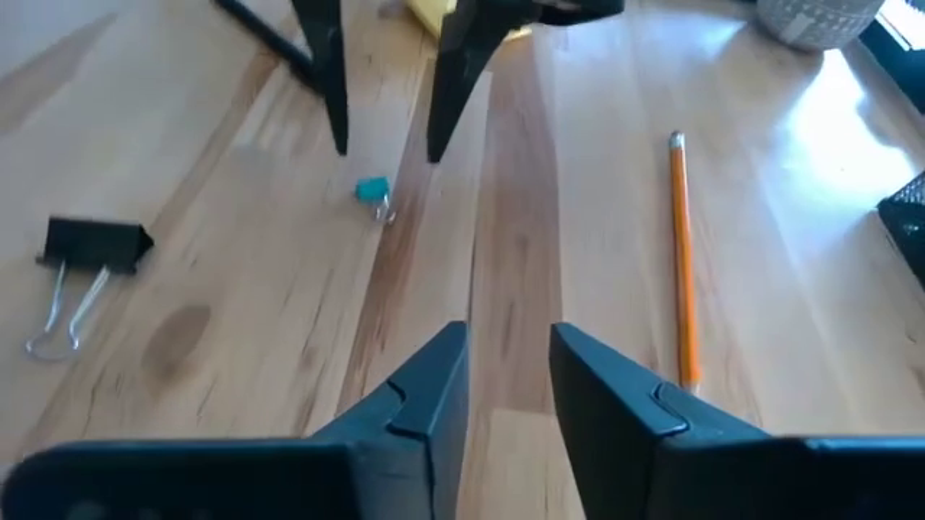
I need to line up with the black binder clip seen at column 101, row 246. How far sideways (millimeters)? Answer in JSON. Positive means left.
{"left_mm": 157}
